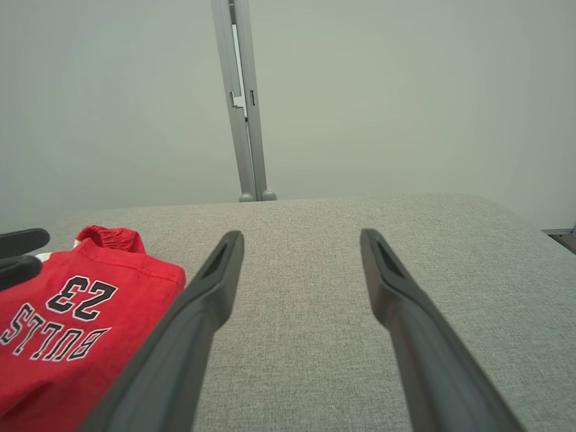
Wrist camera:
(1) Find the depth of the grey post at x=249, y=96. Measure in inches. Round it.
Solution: ~27 in
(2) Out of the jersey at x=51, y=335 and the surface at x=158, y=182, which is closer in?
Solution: the jersey at x=51, y=335
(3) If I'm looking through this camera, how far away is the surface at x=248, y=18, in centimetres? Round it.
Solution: ~61 cm
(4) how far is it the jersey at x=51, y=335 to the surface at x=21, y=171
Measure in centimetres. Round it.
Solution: ~84 cm
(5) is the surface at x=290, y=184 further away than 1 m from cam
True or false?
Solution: false
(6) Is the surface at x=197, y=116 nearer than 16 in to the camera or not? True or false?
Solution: false
